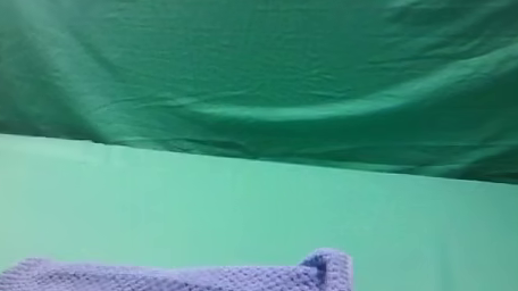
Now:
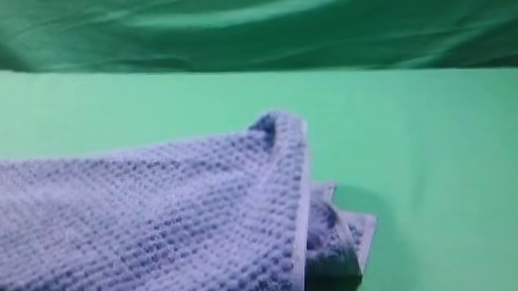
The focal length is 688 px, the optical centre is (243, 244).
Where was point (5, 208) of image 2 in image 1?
out of view
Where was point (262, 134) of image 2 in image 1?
[315, 271]
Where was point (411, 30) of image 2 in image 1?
[444, 141]
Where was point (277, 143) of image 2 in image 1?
[328, 289]
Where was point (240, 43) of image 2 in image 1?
[292, 136]
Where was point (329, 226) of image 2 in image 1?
out of view
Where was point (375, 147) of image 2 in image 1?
[406, 272]
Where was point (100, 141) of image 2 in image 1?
[174, 236]
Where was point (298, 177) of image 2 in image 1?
out of view
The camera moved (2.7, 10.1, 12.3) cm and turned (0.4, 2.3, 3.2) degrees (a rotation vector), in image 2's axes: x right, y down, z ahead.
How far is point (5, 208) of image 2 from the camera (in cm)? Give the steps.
Same point in image 1: out of view, so can't triangulate
Depth ≈ 45.9 cm
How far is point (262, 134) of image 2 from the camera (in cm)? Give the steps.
Same point in image 1: (315, 271)
Lens distortion: small
With the camera's turn undone = (315, 271) rotated by (-0.4, -2.3, -3.2) degrees = (289, 272)
Parallax in y = 272 − 134 = 138 px
Pixels from centre = 272 − 244 = 28 px
Depth = (focal length × move down − pixels from centre × move ahead) ÷ parallax = (688 × 10.1 − 28 × 12.3) ÷ 138 = (6948.8 − 344.4) ÷ 138 = 6604.4 ÷ 138 = 47.9 cm
